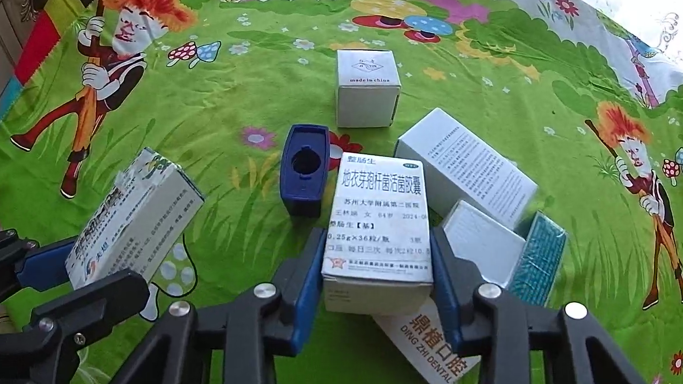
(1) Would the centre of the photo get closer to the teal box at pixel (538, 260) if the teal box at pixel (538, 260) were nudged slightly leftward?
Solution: Yes
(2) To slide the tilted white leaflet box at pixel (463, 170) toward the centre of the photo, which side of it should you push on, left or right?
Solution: Right
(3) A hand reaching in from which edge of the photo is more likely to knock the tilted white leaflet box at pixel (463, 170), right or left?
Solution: Right
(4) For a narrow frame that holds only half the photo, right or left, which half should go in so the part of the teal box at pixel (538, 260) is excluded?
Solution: Left
